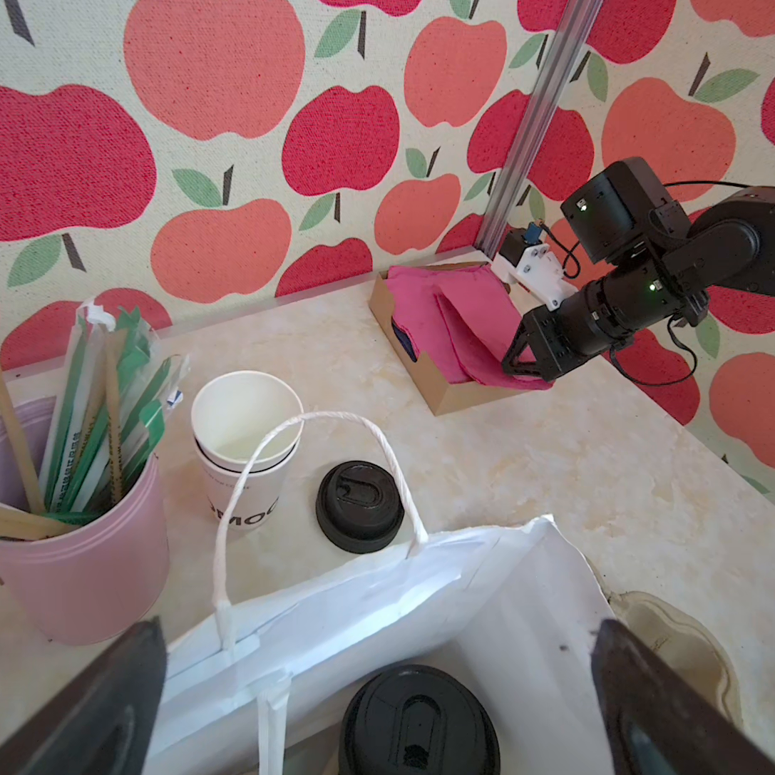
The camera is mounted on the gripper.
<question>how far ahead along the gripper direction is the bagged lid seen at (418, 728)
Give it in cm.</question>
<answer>9.1 centimetres forward.</answer>
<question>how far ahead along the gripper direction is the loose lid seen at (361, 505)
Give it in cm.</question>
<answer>30.1 centimetres forward.</answer>
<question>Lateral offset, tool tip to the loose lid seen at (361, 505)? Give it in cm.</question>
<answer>1.0 centimetres to the left.</answer>
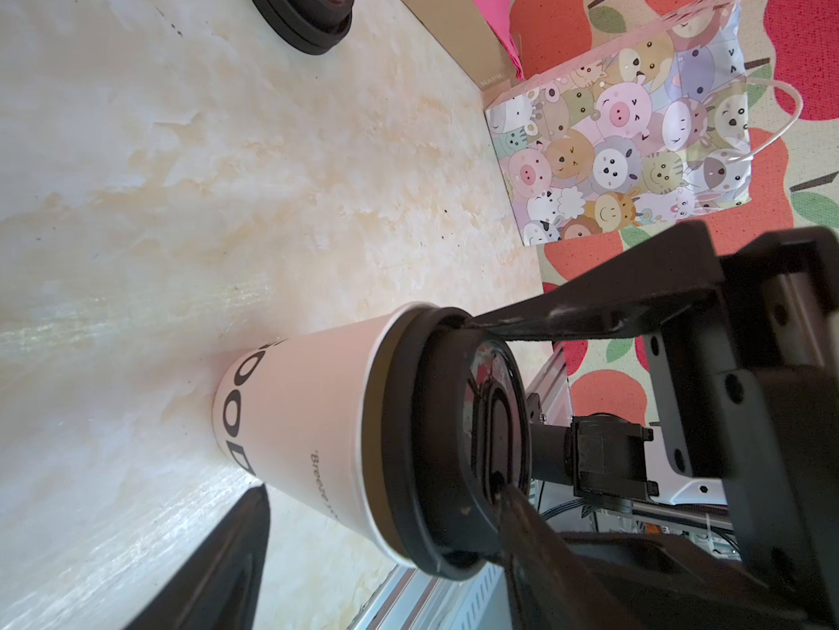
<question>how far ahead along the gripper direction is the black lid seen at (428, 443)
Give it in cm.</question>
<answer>1.9 centimetres forward.</answer>
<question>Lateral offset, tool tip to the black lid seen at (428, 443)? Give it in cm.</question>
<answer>1.5 centimetres to the right.</answer>
